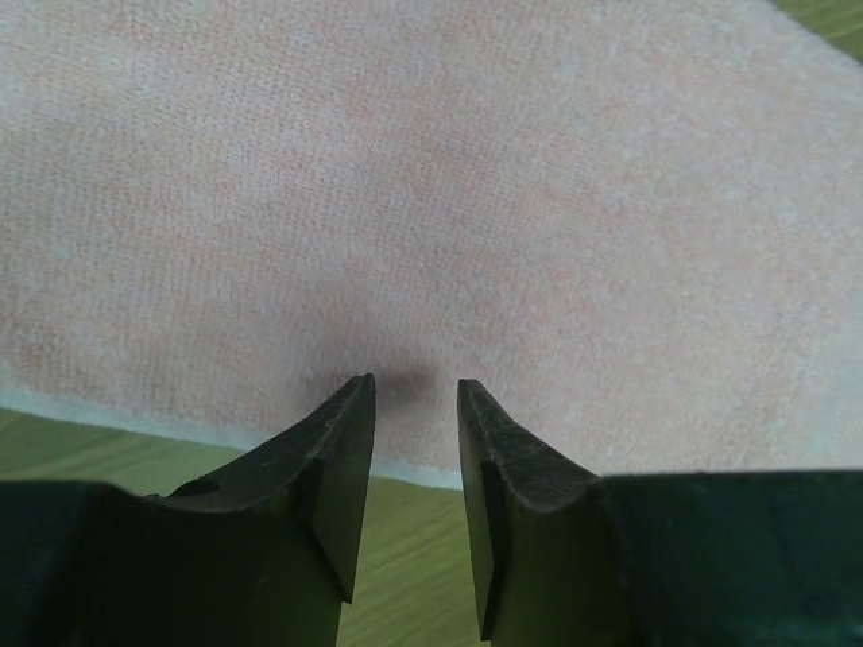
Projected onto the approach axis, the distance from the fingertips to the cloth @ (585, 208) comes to 0.053 m.
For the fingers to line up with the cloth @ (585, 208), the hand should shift 0.054 m right.
